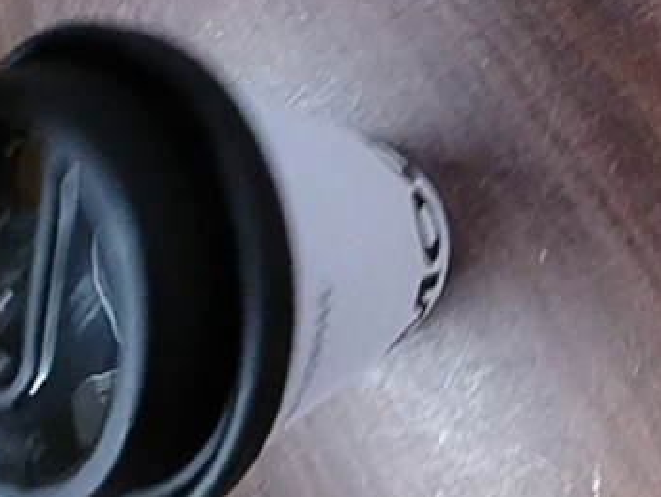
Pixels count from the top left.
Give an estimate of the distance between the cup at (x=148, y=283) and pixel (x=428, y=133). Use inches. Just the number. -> 5.0
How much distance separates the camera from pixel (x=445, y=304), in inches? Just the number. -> 7.4
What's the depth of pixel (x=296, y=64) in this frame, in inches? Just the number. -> 8.1
